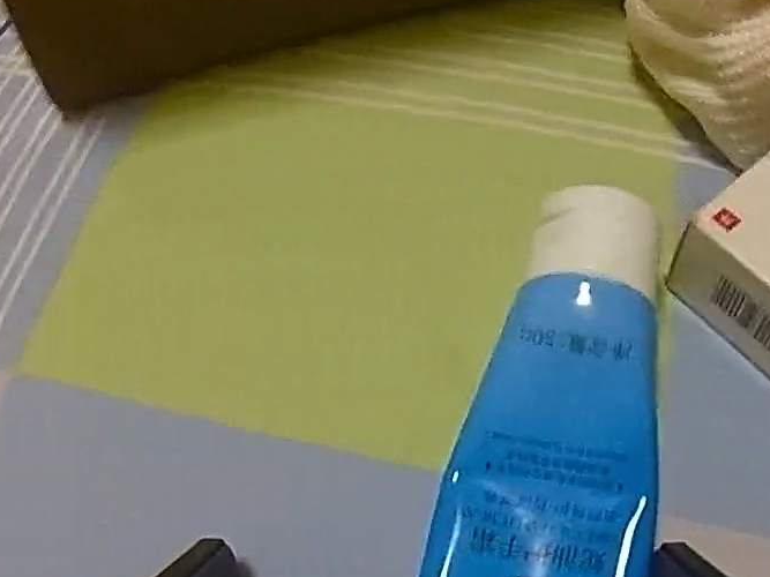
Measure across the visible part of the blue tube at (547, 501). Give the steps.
Physical size ≈ 3.9 cm
Edges: (443, 475), (655, 528)
Apparent size = √((655 − 443)² + (528 − 475)²) = 219 px
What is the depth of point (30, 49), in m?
0.20
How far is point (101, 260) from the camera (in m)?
0.20
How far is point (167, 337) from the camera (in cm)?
19.2
